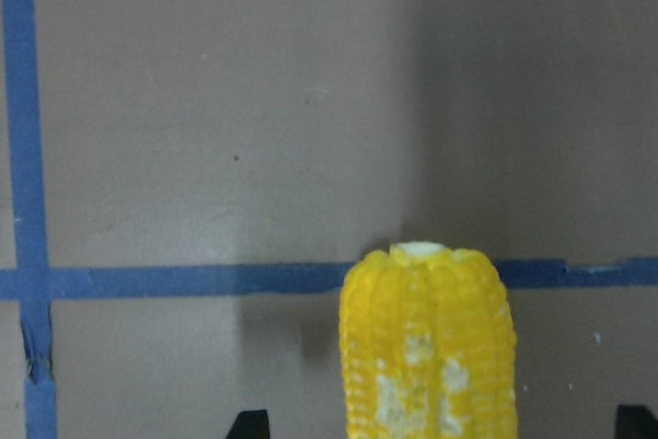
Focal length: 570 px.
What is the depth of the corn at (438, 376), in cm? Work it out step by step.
Actual size ≈ 4.7 cm
Opposite edges: (344, 382), (513, 373)
Apparent size = sqrt((513 - 344)^2 + (382 - 373)^2) = 169 px
Distance from the camera = focal length * actual size / apparent size = 570 * 4.7 / 169 = 15.9 cm
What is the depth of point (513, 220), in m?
0.19
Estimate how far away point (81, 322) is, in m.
0.18
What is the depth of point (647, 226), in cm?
19.7
